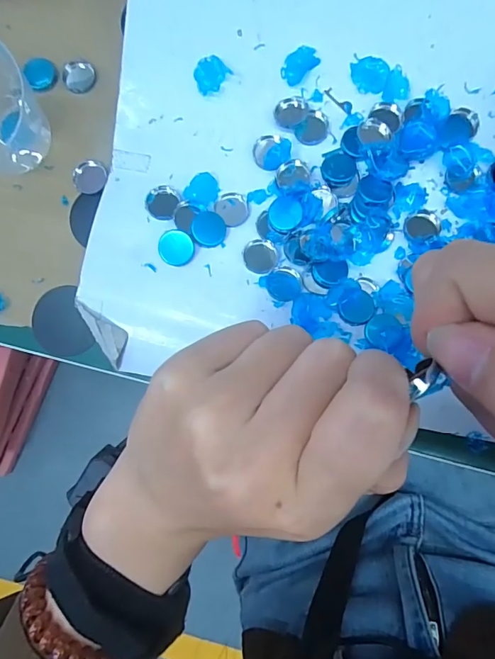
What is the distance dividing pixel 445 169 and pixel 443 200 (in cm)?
1.6

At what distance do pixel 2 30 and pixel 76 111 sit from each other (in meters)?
0.066

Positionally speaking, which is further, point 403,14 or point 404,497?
point 404,497

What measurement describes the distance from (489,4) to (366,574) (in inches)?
15.36

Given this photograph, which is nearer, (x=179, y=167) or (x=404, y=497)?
(x=179, y=167)

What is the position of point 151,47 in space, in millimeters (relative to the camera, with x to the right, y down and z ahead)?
(-51, -150, 228)

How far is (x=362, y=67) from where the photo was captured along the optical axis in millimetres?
234

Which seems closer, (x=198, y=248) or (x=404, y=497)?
(x=198, y=248)

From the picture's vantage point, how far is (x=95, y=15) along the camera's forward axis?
0.807 feet

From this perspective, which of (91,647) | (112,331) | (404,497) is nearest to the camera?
(91,647)

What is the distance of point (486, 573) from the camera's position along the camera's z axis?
33.3 centimetres

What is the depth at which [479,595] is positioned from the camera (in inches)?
12.92

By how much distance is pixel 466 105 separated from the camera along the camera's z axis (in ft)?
0.758

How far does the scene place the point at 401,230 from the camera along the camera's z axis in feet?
0.747

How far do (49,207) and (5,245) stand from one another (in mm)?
32

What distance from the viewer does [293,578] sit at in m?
0.380

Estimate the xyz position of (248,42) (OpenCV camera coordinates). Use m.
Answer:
(0.001, -0.156, 0.233)

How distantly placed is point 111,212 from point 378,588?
331mm

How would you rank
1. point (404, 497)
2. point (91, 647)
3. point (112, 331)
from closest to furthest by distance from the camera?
point (91, 647), point (112, 331), point (404, 497)

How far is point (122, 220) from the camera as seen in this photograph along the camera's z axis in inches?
8.98

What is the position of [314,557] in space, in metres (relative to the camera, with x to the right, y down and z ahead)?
(0.058, 0.197, 0.370)

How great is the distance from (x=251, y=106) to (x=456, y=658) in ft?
1.188

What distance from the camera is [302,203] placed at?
227 mm
